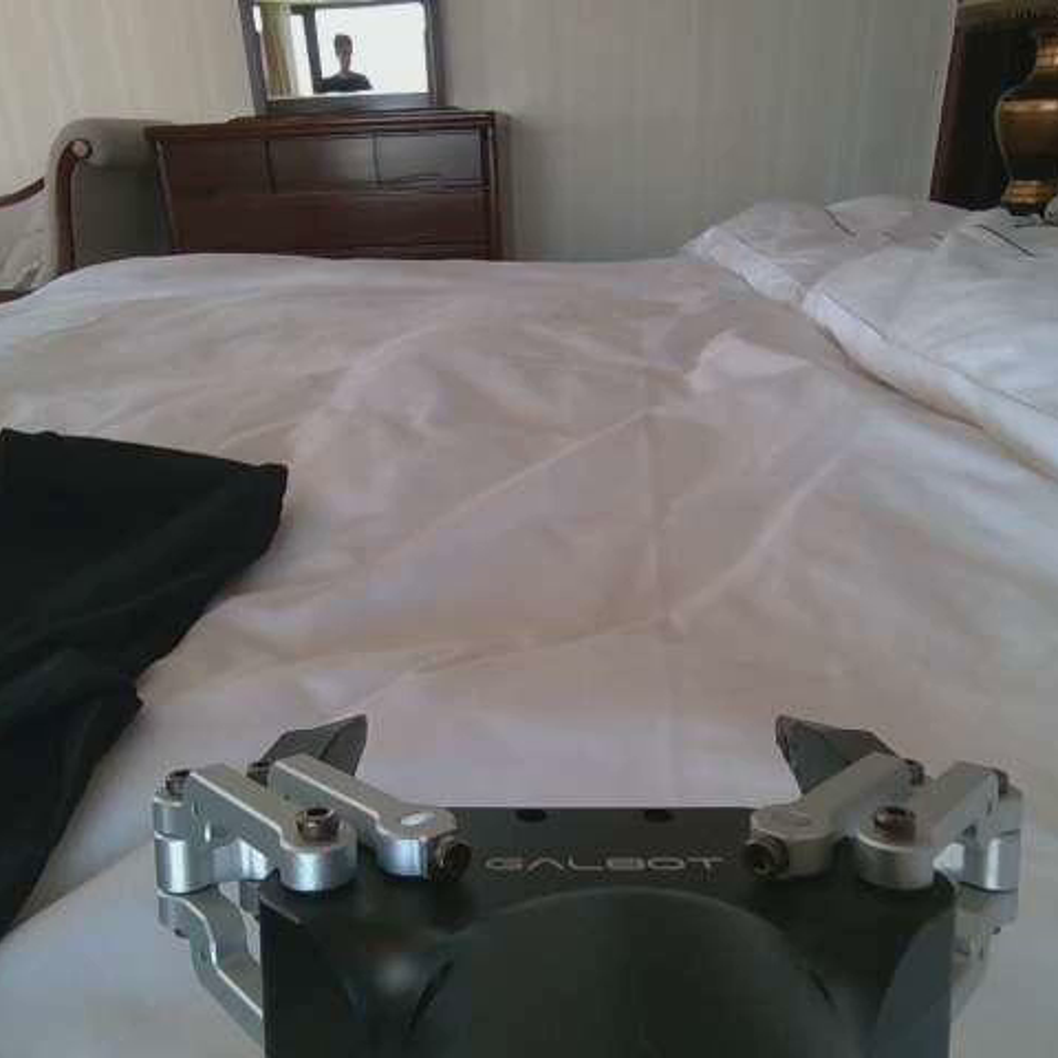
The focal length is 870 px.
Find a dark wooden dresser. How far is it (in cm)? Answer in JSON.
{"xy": [333, 186], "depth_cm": 283.6}
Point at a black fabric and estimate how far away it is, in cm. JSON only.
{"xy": [20, 574], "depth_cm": 45.2}
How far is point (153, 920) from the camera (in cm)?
24.2
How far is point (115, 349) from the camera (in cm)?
87.5
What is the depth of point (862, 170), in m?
3.146
